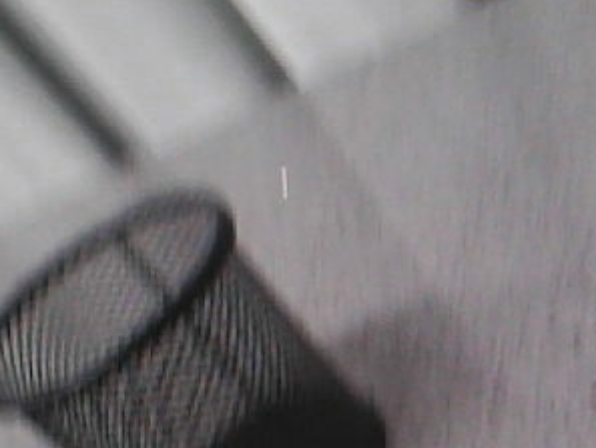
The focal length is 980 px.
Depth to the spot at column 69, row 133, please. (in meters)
It's about 0.710 meters away.
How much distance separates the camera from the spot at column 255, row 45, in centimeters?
The camera is 66.1 centimeters from the spot at column 255, row 45.
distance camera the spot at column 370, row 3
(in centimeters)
About 60.3 centimeters from the camera.
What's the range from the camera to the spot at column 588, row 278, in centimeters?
31.9 centimeters or so.
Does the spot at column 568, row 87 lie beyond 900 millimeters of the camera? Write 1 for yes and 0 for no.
0
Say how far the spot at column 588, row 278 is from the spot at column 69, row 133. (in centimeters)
Straight line: 47.5 centimeters.
